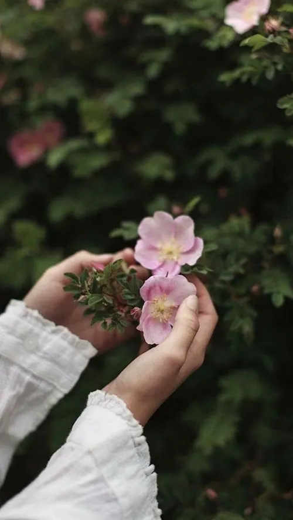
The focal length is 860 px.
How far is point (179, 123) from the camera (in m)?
0.970
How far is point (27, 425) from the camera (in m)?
0.815
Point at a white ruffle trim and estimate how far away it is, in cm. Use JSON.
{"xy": [50, 327], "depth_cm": 82.8}
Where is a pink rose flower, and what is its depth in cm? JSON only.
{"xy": [162, 305], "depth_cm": 70.5}
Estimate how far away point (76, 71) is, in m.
1.102
